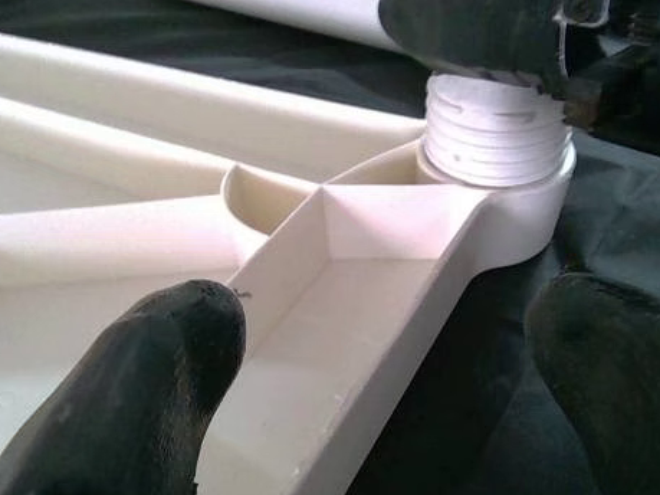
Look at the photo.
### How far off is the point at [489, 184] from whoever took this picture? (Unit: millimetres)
Close to 195 millimetres.

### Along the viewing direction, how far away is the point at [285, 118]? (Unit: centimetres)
Approximately 24.4 centimetres.

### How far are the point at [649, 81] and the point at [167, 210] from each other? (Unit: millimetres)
Somewhere around 147 millimetres.

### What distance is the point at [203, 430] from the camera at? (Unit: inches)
3.3 inches.

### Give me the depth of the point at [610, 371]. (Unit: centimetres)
Estimated at 7.6 centimetres.

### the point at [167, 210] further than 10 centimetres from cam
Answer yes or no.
Yes.

